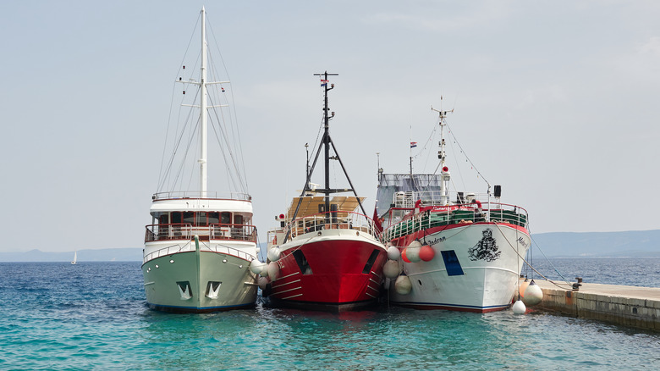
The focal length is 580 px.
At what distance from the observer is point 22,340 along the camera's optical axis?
19.9 metres

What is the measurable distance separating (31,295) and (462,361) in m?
35.9

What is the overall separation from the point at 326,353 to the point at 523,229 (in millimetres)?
11865

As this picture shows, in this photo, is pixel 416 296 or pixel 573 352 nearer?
pixel 573 352

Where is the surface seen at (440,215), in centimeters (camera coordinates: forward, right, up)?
(2498, 477, -130)

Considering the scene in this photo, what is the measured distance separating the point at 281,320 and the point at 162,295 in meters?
5.24

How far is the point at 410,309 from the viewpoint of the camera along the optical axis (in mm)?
26672

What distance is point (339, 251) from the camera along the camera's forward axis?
76.8 feet

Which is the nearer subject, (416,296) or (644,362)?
(644,362)

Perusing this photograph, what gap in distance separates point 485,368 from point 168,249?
46.5 ft

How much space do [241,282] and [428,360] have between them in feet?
37.4

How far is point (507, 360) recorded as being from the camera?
16.2m

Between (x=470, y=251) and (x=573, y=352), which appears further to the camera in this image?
(x=470, y=251)

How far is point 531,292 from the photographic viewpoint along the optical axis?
23.4 m

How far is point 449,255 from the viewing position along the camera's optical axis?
939 inches

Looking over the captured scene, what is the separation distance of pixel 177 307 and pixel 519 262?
576 inches

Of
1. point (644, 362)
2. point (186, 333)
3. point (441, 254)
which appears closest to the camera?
point (644, 362)

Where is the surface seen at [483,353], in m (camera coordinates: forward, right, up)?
(16.98, 4.51, -4.94)

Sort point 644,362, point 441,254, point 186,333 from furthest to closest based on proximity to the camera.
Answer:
point 441,254, point 186,333, point 644,362

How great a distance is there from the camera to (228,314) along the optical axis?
24.3m

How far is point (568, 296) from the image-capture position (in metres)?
24.3

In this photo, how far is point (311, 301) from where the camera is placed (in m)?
25.0

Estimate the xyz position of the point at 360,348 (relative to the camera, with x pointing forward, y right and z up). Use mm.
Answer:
(17500, 935, -4932)
